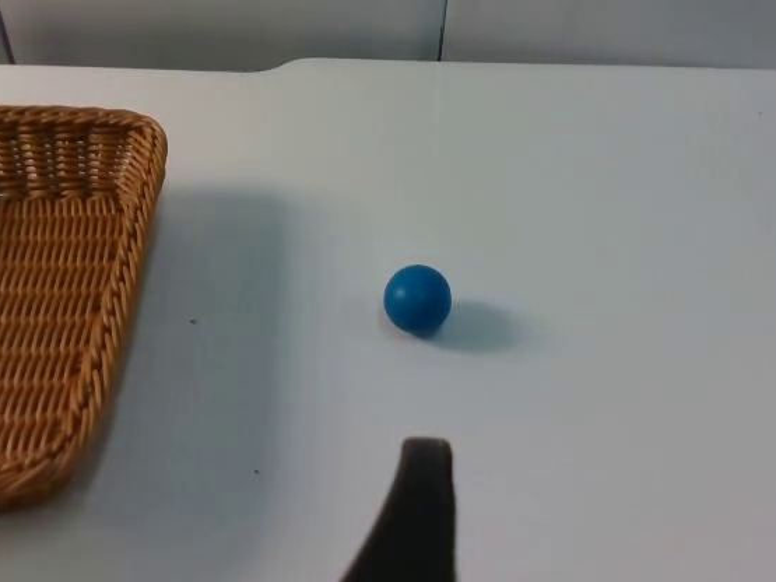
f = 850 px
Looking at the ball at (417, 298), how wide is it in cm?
4.3 centimetres

